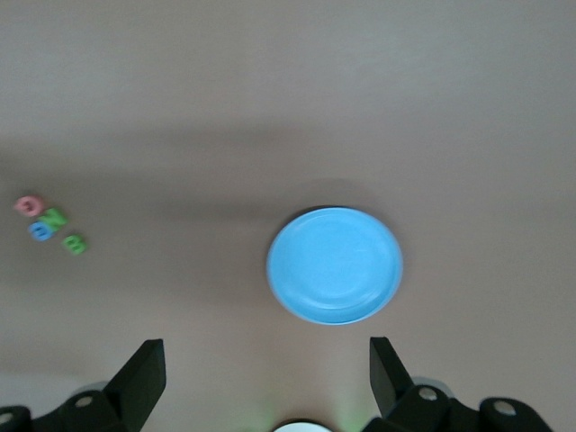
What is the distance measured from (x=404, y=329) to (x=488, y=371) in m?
0.17

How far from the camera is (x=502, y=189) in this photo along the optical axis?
1.616 feet

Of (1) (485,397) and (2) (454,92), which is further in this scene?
(1) (485,397)

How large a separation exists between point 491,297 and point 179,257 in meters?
0.51

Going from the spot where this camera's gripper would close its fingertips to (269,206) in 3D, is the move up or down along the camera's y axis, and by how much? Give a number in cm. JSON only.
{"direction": "up", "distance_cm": 7.6}

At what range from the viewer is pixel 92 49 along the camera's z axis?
0.47m

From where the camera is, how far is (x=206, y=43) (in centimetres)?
45.8

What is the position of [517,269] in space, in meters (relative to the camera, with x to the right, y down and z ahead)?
(0.349, 0.080, 0.531)

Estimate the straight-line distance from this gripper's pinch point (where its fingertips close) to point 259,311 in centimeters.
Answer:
43.9

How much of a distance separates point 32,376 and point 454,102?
0.89 metres

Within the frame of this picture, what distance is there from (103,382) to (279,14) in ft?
2.35

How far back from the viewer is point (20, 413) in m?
0.10

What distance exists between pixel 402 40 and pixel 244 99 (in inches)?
8.63

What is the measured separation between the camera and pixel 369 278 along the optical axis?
0.55m

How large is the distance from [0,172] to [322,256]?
0.52 m

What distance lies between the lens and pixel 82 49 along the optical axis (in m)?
0.47

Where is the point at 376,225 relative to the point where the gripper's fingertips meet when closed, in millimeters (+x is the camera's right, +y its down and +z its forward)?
(136, -48, 342)

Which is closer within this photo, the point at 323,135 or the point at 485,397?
the point at 323,135

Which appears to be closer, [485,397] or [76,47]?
[76,47]

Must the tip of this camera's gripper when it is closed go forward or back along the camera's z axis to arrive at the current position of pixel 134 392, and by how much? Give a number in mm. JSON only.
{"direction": "back", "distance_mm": 45}

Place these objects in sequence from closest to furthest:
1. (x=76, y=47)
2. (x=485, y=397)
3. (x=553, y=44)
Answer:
(x=553, y=44)
(x=76, y=47)
(x=485, y=397)

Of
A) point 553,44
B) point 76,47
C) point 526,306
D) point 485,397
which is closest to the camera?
point 553,44

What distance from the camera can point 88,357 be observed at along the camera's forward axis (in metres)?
0.65

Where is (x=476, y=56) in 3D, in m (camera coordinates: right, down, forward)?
(0.238, -0.205, 0.440)

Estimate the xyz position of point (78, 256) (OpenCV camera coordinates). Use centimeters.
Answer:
(-35.5, 6.5, 58.0)

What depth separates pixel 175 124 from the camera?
1.629 feet

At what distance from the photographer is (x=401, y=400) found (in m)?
0.10
